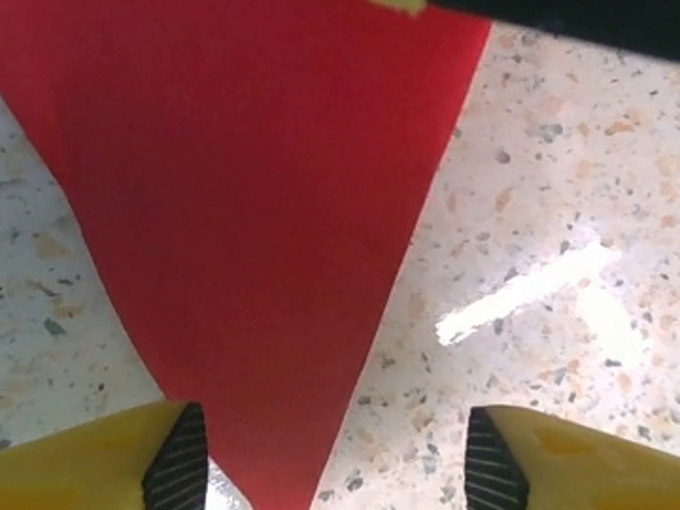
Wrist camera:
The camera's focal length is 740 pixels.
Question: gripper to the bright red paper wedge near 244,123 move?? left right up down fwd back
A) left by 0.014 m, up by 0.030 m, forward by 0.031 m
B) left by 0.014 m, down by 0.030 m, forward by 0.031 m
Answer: A

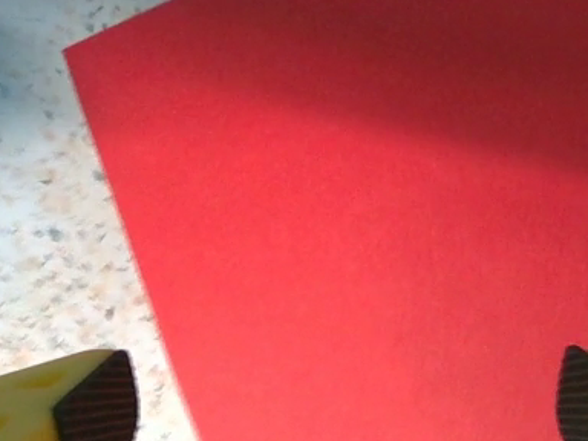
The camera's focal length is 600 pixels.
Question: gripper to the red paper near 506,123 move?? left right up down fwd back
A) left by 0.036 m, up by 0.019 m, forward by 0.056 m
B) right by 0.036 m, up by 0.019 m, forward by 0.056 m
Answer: B

